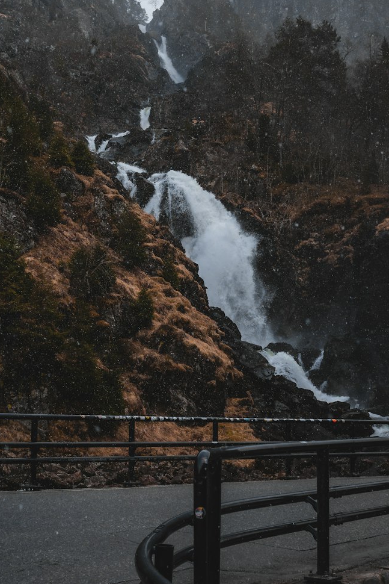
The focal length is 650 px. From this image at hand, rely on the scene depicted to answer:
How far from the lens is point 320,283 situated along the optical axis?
44381mm

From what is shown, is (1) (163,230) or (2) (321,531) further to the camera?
(1) (163,230)

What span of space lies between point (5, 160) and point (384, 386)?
24.9 meters

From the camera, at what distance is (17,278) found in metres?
24.1

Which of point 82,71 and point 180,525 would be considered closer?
point 180,525

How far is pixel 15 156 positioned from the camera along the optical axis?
95.3ft

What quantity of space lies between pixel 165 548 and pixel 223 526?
5351 mm

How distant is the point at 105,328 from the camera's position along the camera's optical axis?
25356mm

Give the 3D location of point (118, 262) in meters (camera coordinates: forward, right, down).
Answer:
(29.62, -3.48, -1.37)

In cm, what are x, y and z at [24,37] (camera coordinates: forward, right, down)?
(7800, -2059, -3073)

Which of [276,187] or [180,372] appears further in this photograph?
[276,187]

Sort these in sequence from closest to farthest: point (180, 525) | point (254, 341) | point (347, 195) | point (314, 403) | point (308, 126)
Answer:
point (180, 525), point (314, 403), point (254, 341), point (347, 195), point (308, 126)

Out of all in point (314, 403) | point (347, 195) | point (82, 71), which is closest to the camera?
point (314, 403)

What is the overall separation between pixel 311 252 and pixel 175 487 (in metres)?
35.3

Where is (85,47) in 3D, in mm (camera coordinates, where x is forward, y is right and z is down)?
(78556, -13291, -29629)

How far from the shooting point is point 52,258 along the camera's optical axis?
88.4 feet

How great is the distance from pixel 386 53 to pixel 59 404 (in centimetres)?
4973

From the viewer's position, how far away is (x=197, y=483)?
2.45 meters

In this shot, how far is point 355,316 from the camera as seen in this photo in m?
41.9

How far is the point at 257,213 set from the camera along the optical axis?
48410 millimetres

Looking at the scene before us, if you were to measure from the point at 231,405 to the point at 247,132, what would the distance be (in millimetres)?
37204

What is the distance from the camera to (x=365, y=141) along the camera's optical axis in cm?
5707

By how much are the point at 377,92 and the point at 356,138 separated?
175 inches
